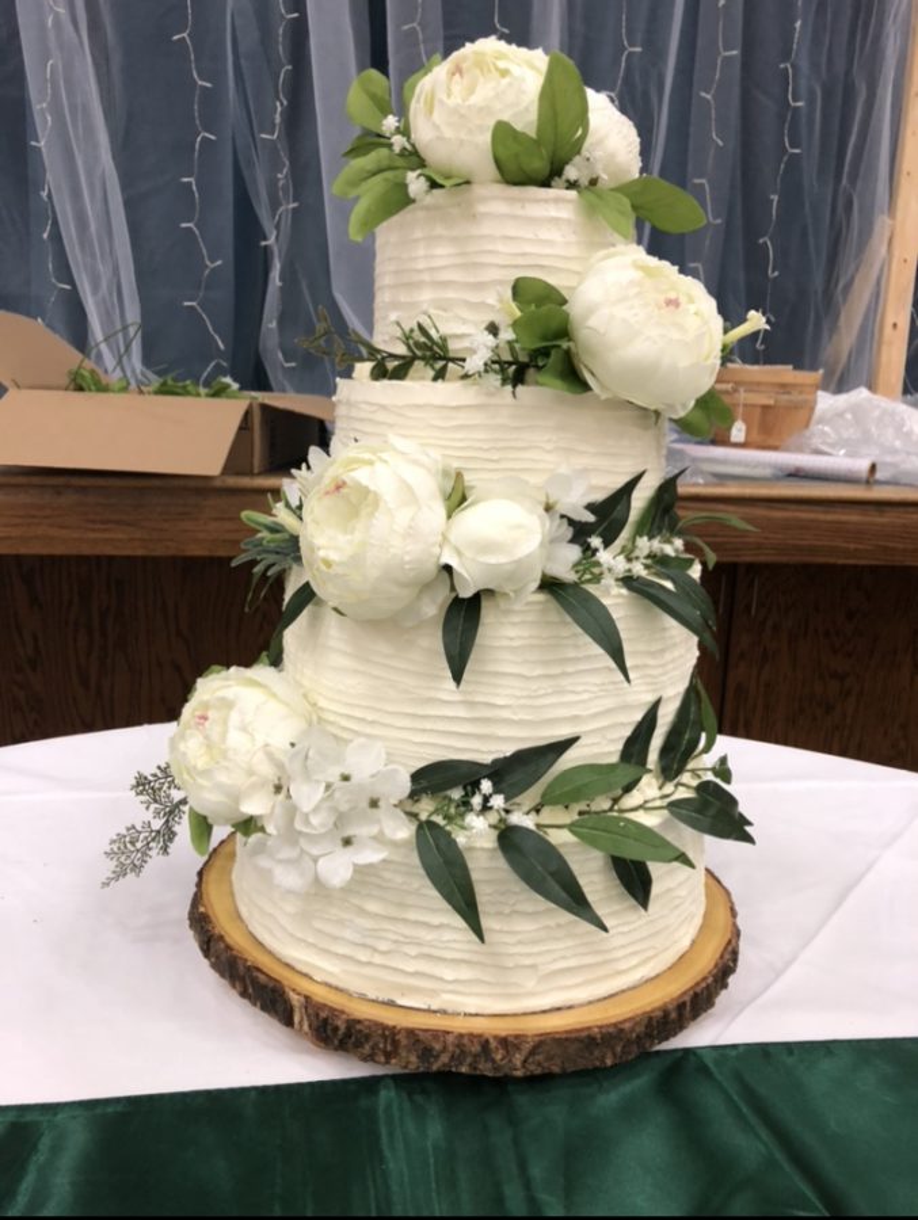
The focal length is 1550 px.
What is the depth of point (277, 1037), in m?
0.992
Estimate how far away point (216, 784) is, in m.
0.968
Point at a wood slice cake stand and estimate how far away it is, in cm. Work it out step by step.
Pixel: (457, 1032)
Opposite edges: (213, 967), (697, 1015)
Size in pixels = √((697 − 213)² + (1015 − 967)²) = 486 px
Physical size ≈ 30.6 cm
Depth = focal length × physical size ÷ size in pixels = 1550 × 30.6 ÷ 486 = 97.6 cm
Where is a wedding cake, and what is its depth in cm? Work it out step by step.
Pixel: (482, 580)
Opposite edges: (448, 1007), (529, 52)
Size in pixels = √((529 − 448)² + (1007 − 52)²) = 958 px
Physical size ≈ 60.6 cm
Depth = focal length × physical size ÷ size in pixels = 1550 × 60.6 ÷ 958 = 98.0 cm
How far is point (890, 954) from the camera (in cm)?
110.4
